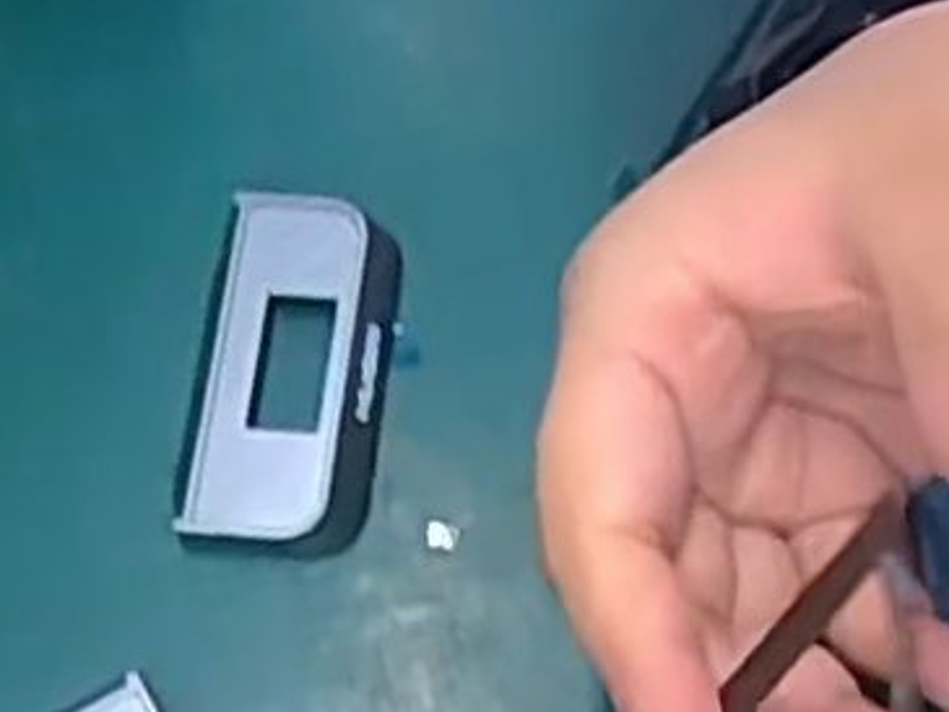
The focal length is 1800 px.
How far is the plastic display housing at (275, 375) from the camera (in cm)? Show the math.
Opposite edges: (319, 195), (263, 551)
Actual span ≈ 7.2 cm
Span in pixels = √((319 - 263)² + (551 - 195)²) = 360 px
Depth = focal length × actual span / span in pixels = 1800 × 7.2 / 360 = 36.0 cm
